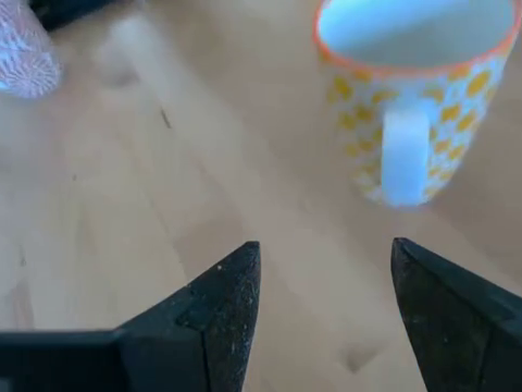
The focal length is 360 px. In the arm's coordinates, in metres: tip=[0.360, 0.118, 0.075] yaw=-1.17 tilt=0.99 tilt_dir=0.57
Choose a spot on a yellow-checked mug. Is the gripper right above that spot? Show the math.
Yellow-checked mug: at (409, 135)
Where the gripper would land: (359, 332)
Gap right in the image ≈ 0.033 m
Gap up in the image ≈ 0.047 m
Image right, in the arm's axes = (cos(yaw), sin(yaw)) = (cos(-1.17), sin(-1.17)) = (0.390, -0.921)
Image up, in the arm's axes = (-sin(yaw), cos(yaw)) = (0.921, 0.390)
Move = gap right * image right + gap up * image up = 0.033 * (0.390, -0.921) + 0.047 * (0.921, 0.390) = (0.056, -0.012) m
Target = tip + move = (0.360, 0.118) + (0.056, -0.012) = (0.416, 0.106) m
Length of the move = sqrt(0.056^2 + (-0.012)^2) = 0.057 m
Lined up (within 0.02 m)? 0.057 >= 0.02, so no
